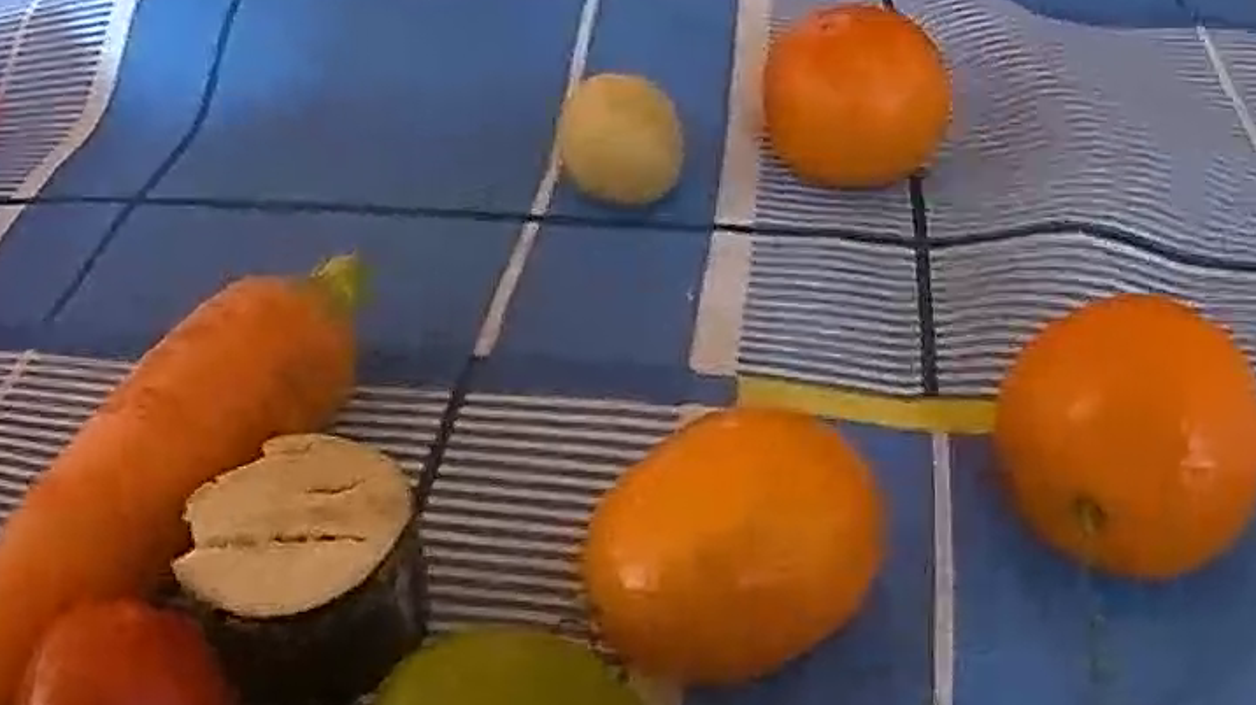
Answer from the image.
Which direction, right or left, in the image should the red tomato @ <127, 698> be carried to place it onto the small pale fruit @ <623, 144>? right
Suppose a leash fixed at the camera lets a toy go as far as the small pale fruit @ <623, 144> at most. Could the toy get to the red tomato @ <127, 698>? yes
Would the red tomato @ <127, 698> take up less of the picture if it were relocated to the small pale fruit @ <623, 144>'s position? yes
If a tool sweeps the carrot rightward in the camera image, does the carrot get closer to the small pale fruit @ <623, 144>? yes
Measuring x from the photo's centre, increasing to the left, is the carrot's horizontal error negative or positive? positive
When adding a border on one side to centre the red tomato @ <127, 698>, which side gets the border, left or right? left
